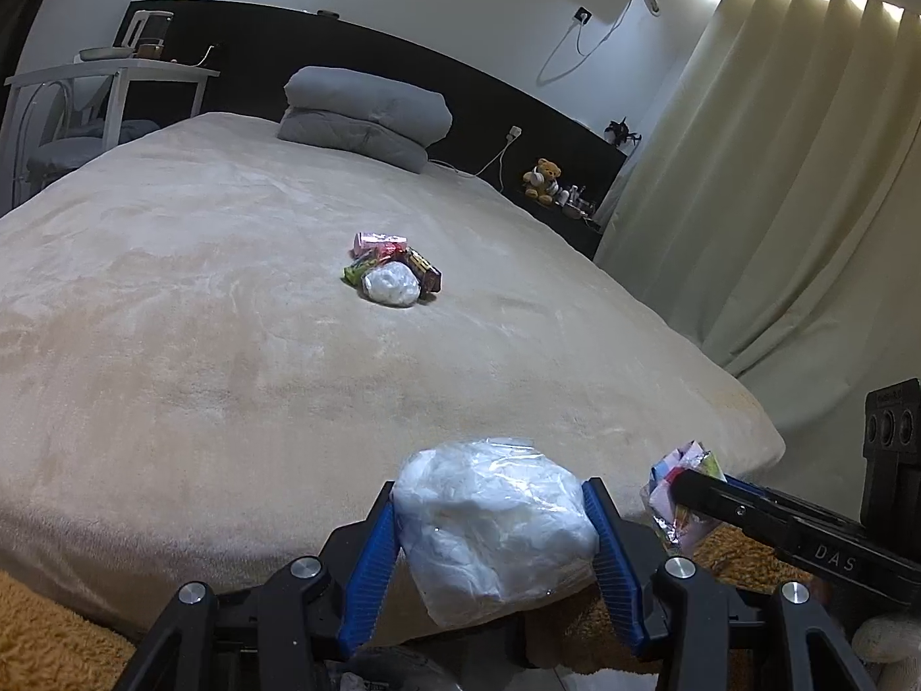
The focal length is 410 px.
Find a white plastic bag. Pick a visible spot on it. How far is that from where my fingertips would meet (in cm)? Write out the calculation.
Where the fingertips would meet: at (494, 496), depth ≈ 13.1 cm
White plastic bag: at (495, 529), depth ≈ 10.0 cm
Ahead = object depth - fingertip depth = 10.0 - 13.1 = -3.1 cm
Right of the fingertips ≈ 0.0 cm
Down from the fingertips ≈ 0.1 cm
Distance = √(ahead² + right² + down²) = √((-3.1)² + 0.0² + 0.1²) = 3.1 cm
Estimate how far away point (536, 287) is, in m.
0.680
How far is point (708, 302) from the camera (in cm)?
152.6
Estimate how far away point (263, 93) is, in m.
1.265
